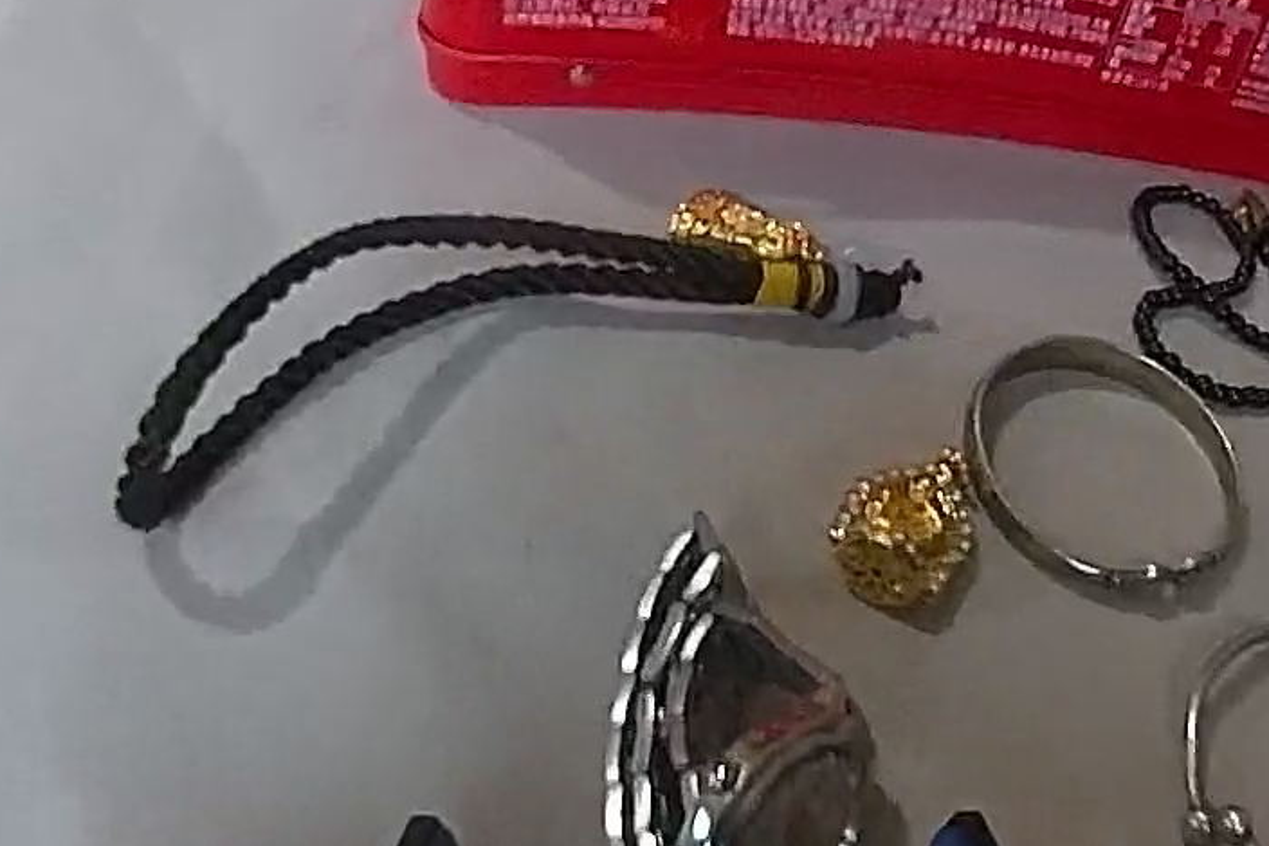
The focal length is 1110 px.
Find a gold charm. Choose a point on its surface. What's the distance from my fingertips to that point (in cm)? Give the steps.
Where the fingertips would meet: at (694, 840), depth ≈ 13.1 cm
Gold charm: at (898, 533), depth ≈ 15.1 cm
Ahead = object depth − fingertip depth = 15.1 − 13.1 = 2.0 cm
Right of the fingertips ≈ 2.8 cm
Down from the fingertips ≈ -3.7 cm
Total distance = √(ahead² + right² + down²) = √(2.0² + 2.8² + (-3.7)²) = 5.1 cm
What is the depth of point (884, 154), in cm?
21.4
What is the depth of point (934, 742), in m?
0.141
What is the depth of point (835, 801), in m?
0.121
